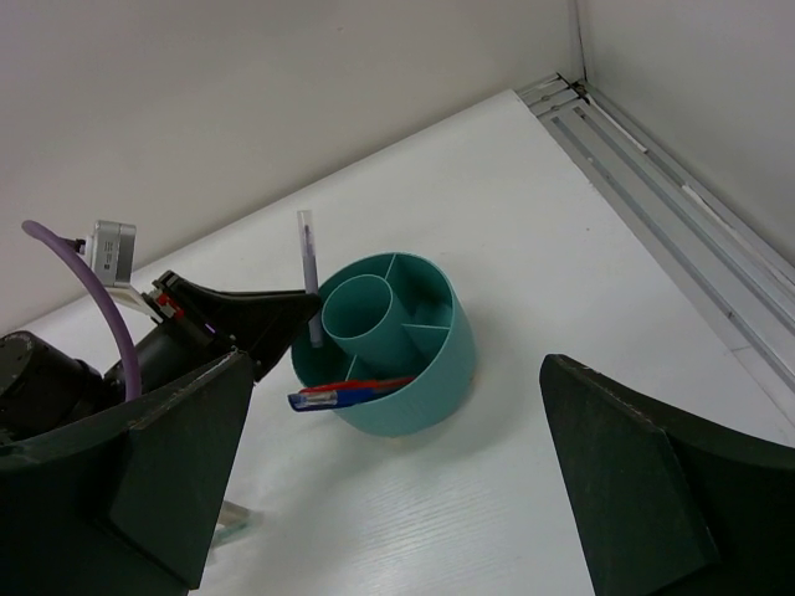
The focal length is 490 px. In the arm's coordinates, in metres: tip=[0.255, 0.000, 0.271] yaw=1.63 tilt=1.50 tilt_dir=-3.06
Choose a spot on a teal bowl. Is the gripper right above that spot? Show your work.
Teal bowl: at (393, 317)
Where the gripper would land: (535, 536)
Offset right in the picture ≈ -0.067 m
Offset up in the picture ≈ 0.139 m
Picture right, in the arm's axes = (cos(yaw), sin(yaw)) = (cos(1.63), sin(1.63)) = (-0.059, 0.998)
Picture up, in the arm's axes = (-sin(yaw), cos(yaw)) = (-0.998, -0.059)
Move = offset right × picture right + offset up × picture up = -0.067 × (-0.059, 0.998) + 0.139 × (-0.998, -0.059) = (-0.135, -0.075) m
Goal = tip + move = (0.255, 0.000) + (-0.135, -0.075) = (0.120, -0.075) m
Distance to move = √((-0.135)² + (-0.075)²) = 0.154 m
Lined up (within 0.02 m)? 0.154 ≥ 0.02, so no
